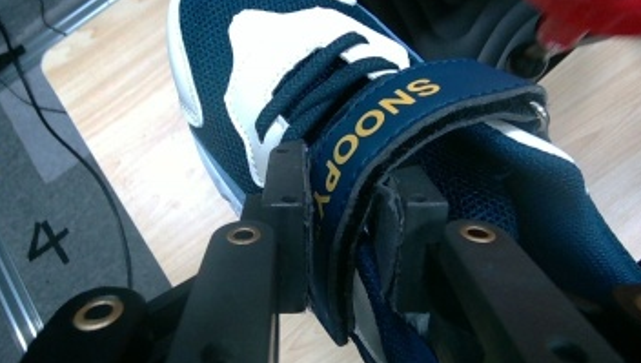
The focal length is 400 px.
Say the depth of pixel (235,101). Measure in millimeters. 147
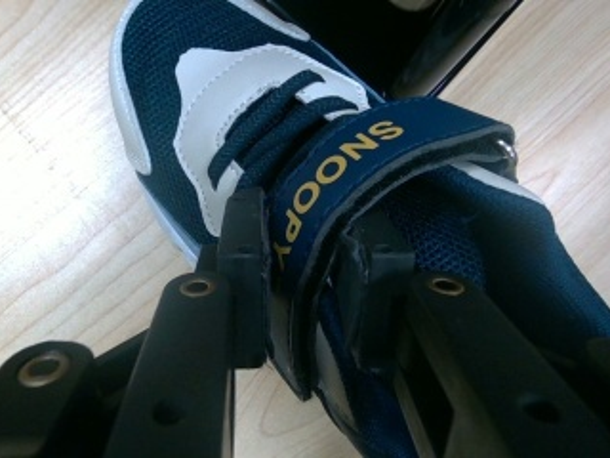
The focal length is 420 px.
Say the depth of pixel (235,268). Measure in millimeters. 81
